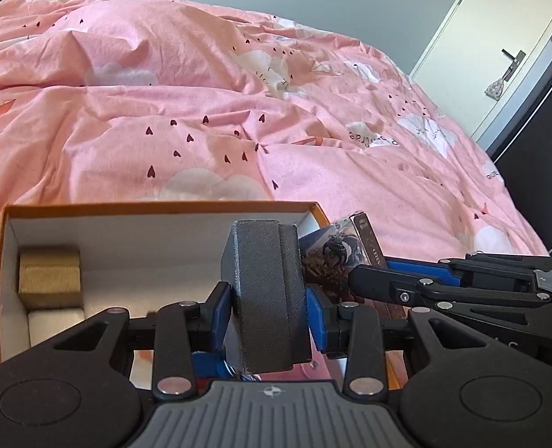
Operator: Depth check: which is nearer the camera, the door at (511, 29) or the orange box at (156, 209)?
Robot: The orange box.
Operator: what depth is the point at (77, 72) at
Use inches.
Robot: 17.9 inches.
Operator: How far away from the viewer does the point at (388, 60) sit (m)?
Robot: 1.263 metres.
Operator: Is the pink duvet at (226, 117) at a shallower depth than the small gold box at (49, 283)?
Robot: No.
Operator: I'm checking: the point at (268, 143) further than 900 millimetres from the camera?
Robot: No.
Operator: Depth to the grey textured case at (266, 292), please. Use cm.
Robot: 14.1 centimetres.
